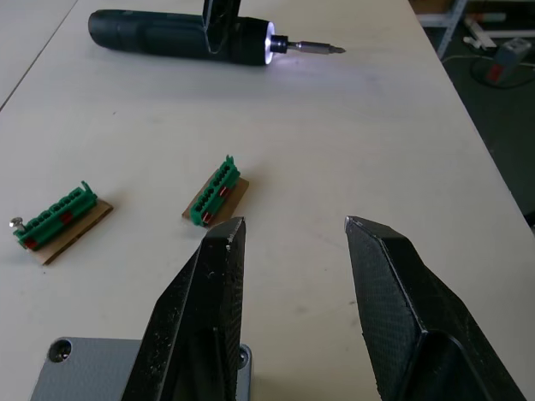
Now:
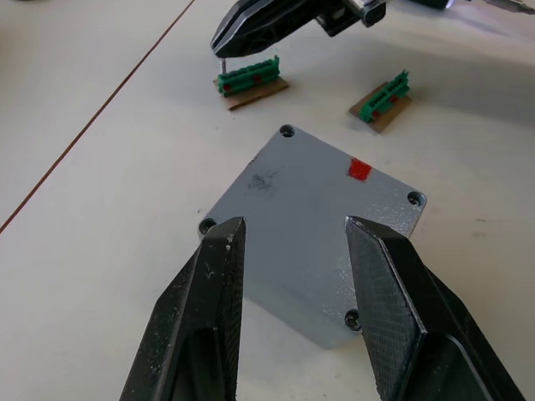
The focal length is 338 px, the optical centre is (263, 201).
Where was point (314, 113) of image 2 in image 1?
[146, 232]
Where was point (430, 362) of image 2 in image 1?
on the gripper
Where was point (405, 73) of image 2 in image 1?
[229, 158]
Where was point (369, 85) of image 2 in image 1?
[202, 178]
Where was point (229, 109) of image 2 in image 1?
[44, 263]
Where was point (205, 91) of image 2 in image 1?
[11, 249]
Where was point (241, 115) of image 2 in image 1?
[60, 266]
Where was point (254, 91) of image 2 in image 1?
[71, 231]
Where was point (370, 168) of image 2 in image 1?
hidden
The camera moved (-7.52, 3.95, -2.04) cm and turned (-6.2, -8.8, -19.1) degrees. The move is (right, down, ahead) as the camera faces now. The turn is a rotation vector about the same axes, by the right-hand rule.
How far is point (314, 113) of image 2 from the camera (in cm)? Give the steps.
In image 1: (146, 232)
Lens distortion: small
Without the rotation = (146, 232) rotated by (6.2, 8.8, 19.1) degrees = (203, 165)
Disparity in x = 203 - 314 = -111 px
Pixels from centre = 203 - 263 = -60 px
Depth = (focal length · move right - pixels from centre · move ahead) / disparity = (338 · (-7.52) - (-60) · (-2.04)) / (-111) = (-2541.76 - 122.4) / (-111) = -2664.16 / (-111) = 24.0 cm
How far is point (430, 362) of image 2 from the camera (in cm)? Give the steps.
In image 1: it moves with the camera, so can't triangulate
Depth by eye ≈ 6.0 cm
